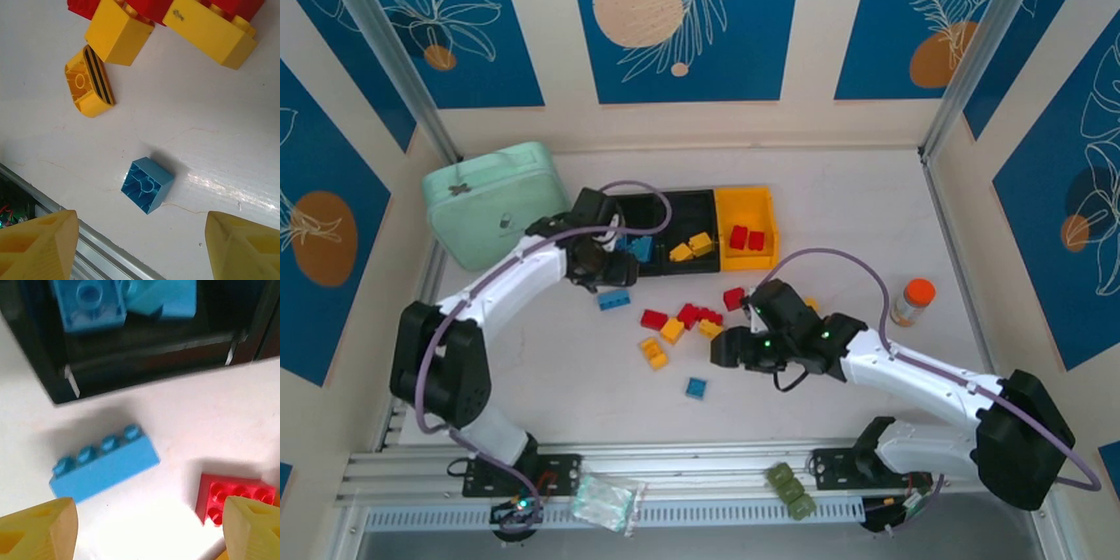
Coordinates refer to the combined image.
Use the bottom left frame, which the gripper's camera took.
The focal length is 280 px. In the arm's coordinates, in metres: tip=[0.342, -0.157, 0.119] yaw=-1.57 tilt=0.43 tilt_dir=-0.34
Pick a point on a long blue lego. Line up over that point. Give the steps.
Long blue lego: pixel (104, 464)
Where the gripper would land: (132, 462)
Gap right in the image ≈ -0.016 m
Gap up in the image ≈ 0.000 m
Image right, in the arm's axes = (cos(yaw), sin(yaw)) = (cos(-1.57), sin(-1.57)) = (0.001, -1.000)
Image up, in the arm's axes = (-sin(yaw), cos(yaw)) = (1.000, 0.001)
Move = gap right × image right + gap up × image up = -0.016 × (0.001, -1.000) + 0.000 × (1.000, 0.001) = (0.000, 0.016) m
Target = tip + move = (0.342, -0.157) + (0.000, 0.016) = (0.342, -0.141) m
Distance to move = √(0.000² + 0.016²) = 0.016 m
Already lined up (within 0.02 m)? 0.016 < 0.02, so yes
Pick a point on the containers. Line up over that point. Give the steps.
Containers: pixel (152, 359)
Where the gripper would land: (132, 462)
Gap right in the image ≈ 0.011 m
Gap up in the image ≈ 0.058 m
Image right, in the arm's axes = (cos(yaw), sin(yaw)) = (cos(-1.57), sin(-1.57)) = (0.001, -1.000)
Image up, in the arm's axes = (-sin(yaw), cos(yaw)) = (1.000, 0.001)
Move = gap right × image right + gap up × image up = 0.011 × (0.001, -1.000) + 0.058 × (1.000, 0.001) = (0.058, -0.011) m
Target = tip + move = (0.342, -0.157) + (0.058, -0.011) = (0.400, -0.168) m
Distance to move = √(0.058² + (-0.011)²) = 0.059 m
Already lined up (within 0.02 m)? 0.059 ≥ 0.02, so no
